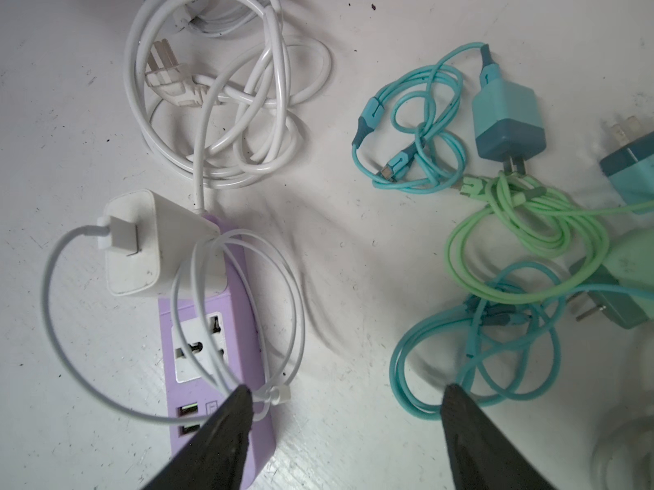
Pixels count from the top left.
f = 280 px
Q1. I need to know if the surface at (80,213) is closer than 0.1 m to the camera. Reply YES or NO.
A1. NO

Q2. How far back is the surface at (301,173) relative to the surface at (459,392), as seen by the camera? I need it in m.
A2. 0.142 m

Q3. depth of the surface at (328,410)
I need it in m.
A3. 0.189 m

